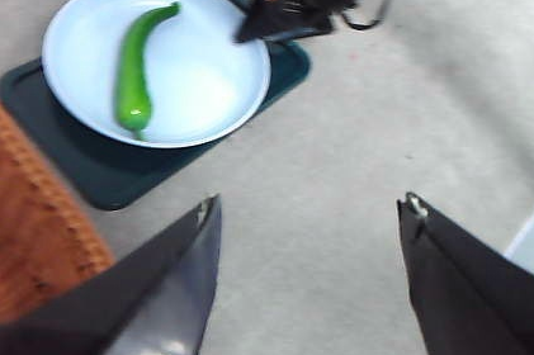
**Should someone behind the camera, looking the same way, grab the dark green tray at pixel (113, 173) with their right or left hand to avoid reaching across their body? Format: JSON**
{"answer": "left"}

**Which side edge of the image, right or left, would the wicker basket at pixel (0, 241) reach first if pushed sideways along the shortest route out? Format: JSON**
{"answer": "left"}

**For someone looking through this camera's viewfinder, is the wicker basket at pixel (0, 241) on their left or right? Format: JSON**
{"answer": "left"}

